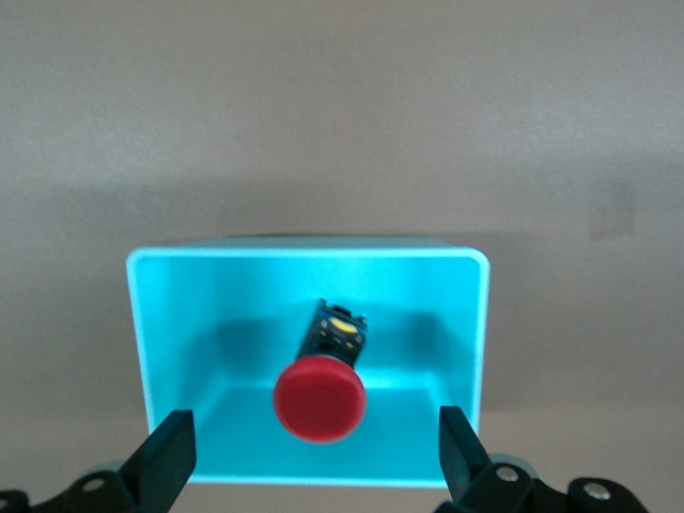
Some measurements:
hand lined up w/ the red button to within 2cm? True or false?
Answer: true
